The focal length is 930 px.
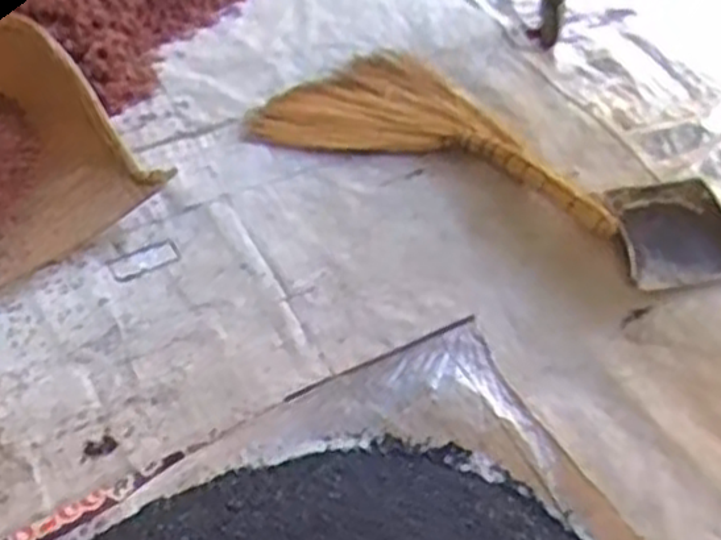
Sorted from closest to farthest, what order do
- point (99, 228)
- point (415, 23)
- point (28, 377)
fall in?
point (28, 377), point (99, 228), point (415, 23)

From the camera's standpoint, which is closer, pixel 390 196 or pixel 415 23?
pixel 390 196

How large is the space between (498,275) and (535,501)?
421 millimetres

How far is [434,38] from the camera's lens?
80.66 inches

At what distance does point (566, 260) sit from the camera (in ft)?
5.46

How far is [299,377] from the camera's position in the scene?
149.7cm

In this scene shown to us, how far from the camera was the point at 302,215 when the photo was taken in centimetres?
171.6

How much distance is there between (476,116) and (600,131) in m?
0.25

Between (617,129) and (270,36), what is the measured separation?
76.6 centimetres

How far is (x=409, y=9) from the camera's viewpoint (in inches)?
83.24

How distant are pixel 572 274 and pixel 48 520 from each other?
0.94 meters

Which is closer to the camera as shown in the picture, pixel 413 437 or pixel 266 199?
pixel 413 437

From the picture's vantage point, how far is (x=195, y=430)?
57.13 inches

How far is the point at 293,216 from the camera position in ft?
5.61

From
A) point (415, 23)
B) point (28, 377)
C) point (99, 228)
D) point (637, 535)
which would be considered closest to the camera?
point (637, 535)

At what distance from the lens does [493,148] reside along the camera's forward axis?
5.645ft

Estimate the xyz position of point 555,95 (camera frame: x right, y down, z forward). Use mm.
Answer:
(398, -357, 1884)

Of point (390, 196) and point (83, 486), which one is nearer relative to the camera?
point (83, 486)

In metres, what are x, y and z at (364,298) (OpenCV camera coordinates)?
(0.007, 0.049, 1.605)

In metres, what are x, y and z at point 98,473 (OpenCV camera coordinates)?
(-0.385, 0.299, 1.384)

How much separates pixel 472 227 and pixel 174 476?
2.364 feet

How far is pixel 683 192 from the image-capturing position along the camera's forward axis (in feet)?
5.66

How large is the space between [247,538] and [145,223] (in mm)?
673
